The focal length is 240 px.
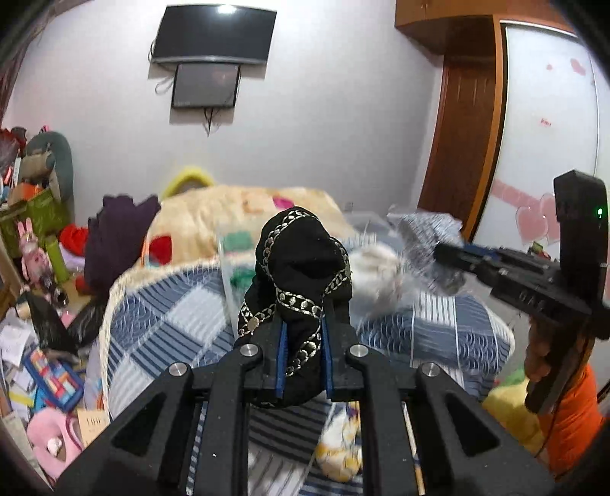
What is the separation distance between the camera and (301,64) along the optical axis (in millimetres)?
1252

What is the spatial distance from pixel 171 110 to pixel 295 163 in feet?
3.11

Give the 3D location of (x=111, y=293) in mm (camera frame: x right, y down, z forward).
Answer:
(-304, 73, 270)

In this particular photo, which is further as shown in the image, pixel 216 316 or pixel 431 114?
pixel 431 114

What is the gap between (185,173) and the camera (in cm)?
132.5

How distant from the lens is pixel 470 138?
1565 millimetres

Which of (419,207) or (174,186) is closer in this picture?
(174,186)

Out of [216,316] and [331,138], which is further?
[331,138]

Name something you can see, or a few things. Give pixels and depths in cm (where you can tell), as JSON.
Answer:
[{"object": "wooden door", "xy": [464, 145], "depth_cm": 163.7}, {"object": "printed cloth", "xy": [339, 450]}]

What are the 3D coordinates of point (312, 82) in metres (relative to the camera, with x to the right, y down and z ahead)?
(0.049, -1.154, 1.352)

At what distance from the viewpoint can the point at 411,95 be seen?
5.572 feet

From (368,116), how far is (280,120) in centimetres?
75.3

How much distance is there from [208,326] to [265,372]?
0.702 ft

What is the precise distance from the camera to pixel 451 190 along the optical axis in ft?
6.14

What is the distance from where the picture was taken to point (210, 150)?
1331 mm

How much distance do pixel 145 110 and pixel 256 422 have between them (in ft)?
5.25

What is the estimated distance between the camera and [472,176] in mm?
1624

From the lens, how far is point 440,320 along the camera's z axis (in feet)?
0.94
